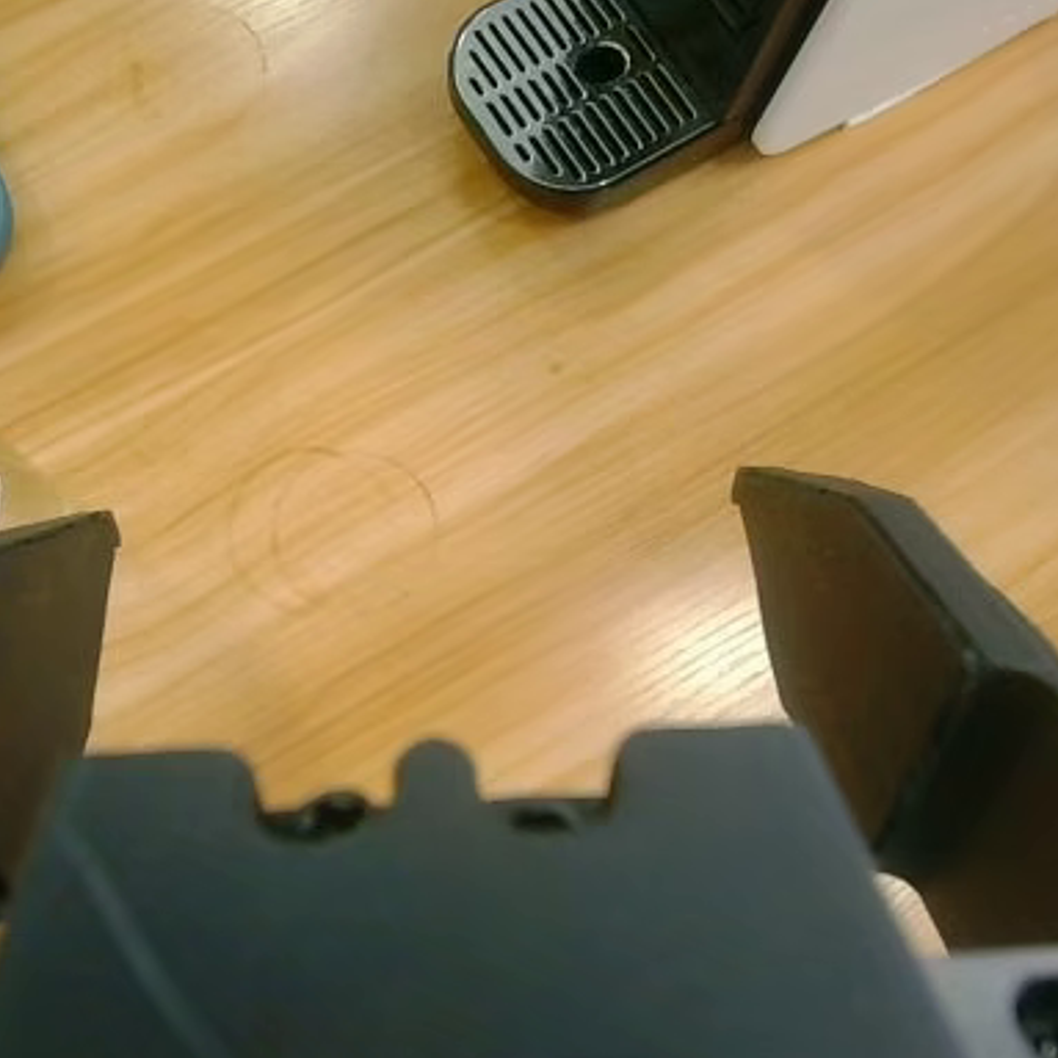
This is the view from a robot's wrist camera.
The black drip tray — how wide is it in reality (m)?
roughly 0.073 meters
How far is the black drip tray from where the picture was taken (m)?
roughly 0.298 meters
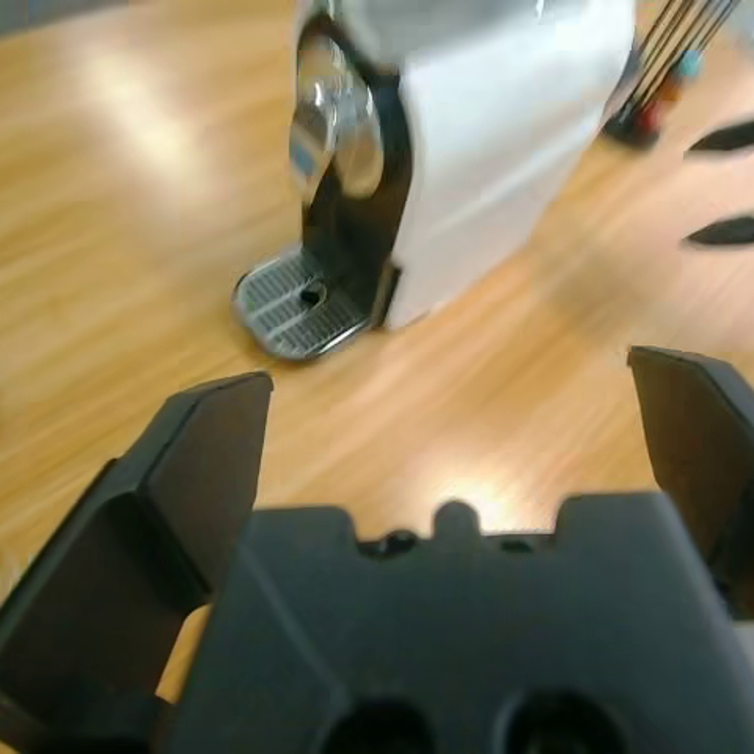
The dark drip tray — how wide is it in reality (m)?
roughly 0.087 meters
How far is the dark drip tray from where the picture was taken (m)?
roughly 0.359 meters
